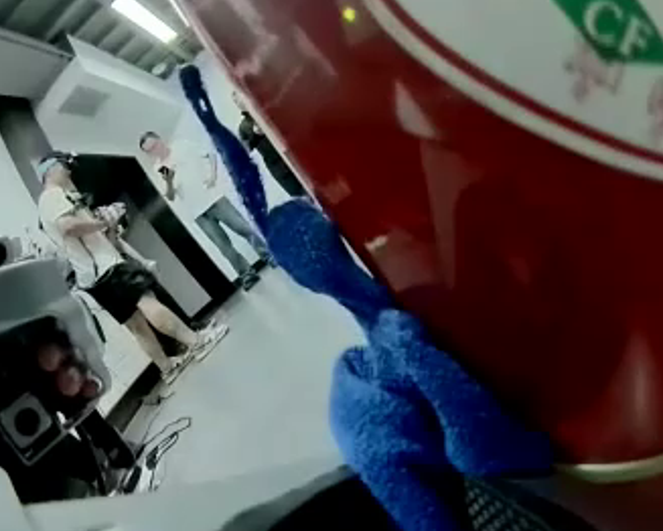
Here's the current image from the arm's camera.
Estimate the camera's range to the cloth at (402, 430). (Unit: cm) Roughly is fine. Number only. 8
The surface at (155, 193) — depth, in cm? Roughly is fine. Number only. 416
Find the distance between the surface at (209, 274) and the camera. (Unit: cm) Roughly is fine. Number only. 430
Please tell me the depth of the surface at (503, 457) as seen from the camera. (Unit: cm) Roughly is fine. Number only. 7
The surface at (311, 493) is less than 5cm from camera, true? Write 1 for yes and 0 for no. 0
